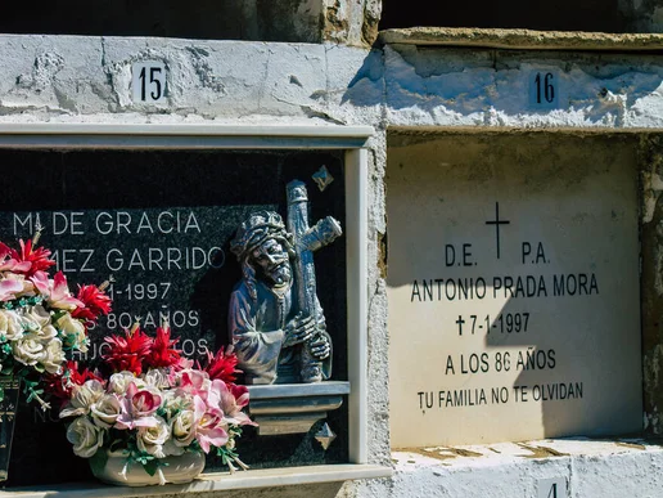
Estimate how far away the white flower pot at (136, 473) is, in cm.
490.6
